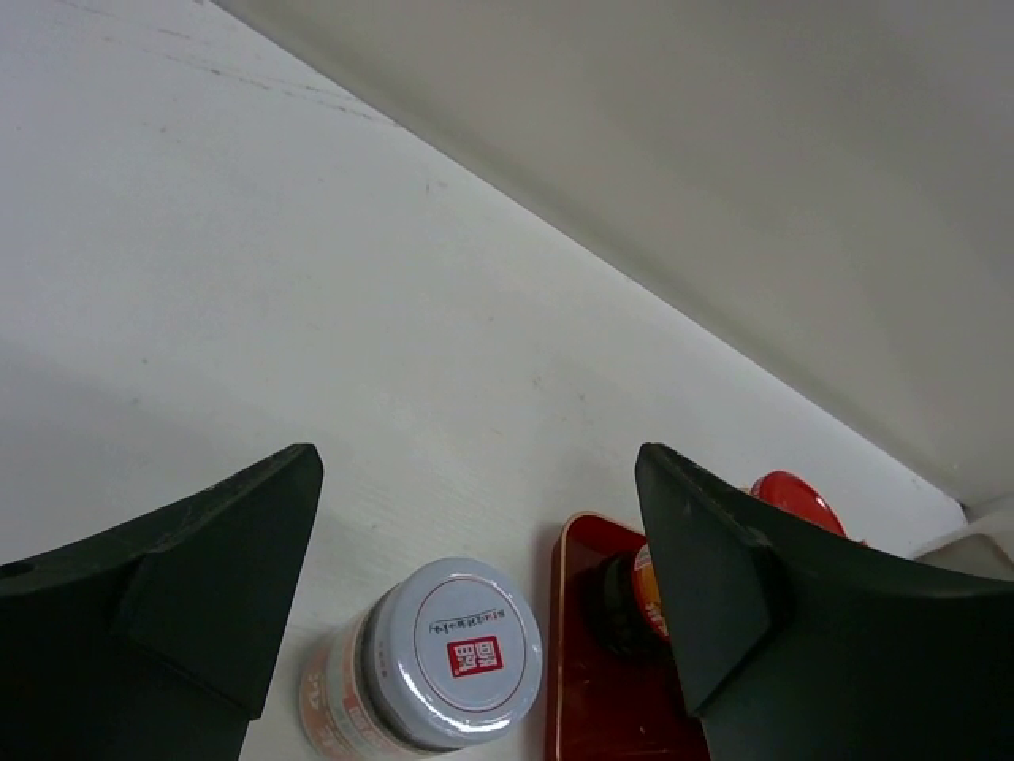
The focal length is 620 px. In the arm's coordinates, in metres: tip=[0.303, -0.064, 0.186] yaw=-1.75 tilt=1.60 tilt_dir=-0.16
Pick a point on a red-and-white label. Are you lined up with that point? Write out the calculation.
Red-and-white label: pixel (472, 657)
Going straight down, the gripper lands at: (255, 657)
Error right in the picture ≈ 0.049 m
Error up in the picture ≈ -0.017 m
Picture right, in the arm's axes = (cos(yaw), sin(yaw)) = (cos(-1.75), sin(-1.75)) = (-0.178, -0.984)
Picture up, in the arm's axes = (-sin(yaw), cos(yaw)) = (0.984, -0.178)
Move = error right * picture right + error up * picture up = 0.049 * (-0.178, -0.984) + (-0.017) * (0.984, -0.178) = (-0.025, -0.045) m
Target = tip + move = (0.303, -0.064) + (-0.025, -0.045) = (0.278, -0.109) m
Length of the move = sqrt((-0.025)^2 + (-0.045)^2) = 0.051 m
Lined up (within 0.02 m)? 0.051 >= 0.02, so no
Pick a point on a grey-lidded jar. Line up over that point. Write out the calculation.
Grey-lidded jar: pixel (434, 673)
Going straight down, the gripper lands at: (255, 657)
Error right in the picture ≈ 0.035 m
Error up in the picture ≈ -0.023 m
Picture right, in the arm's axes = (cos(yaw), sin(yaw)) = (cos(-1.75), sin(-1.75)) = (-0.178, -0.984)
Picture up, in the arm's axes = (-sin(yaw), cos(yaw)) = (0.984, -0.178)
Move = error right * picture right + error up * picture up = 0.035 * (-0.178, -0.984) + (-0.023) * (0.984, -0.178) = (-0.029, -0.030) m
Target = tip + move = (0.303, -0.064) + (-0.029, -0.030) = (0.274, -0.094) m
Length of the move = sqrt((-0.029)^2 + (-0.030)^2) = 0.042 m
Lined up before the move (within 0.02 m)? 0.042 >= 0.02, so no
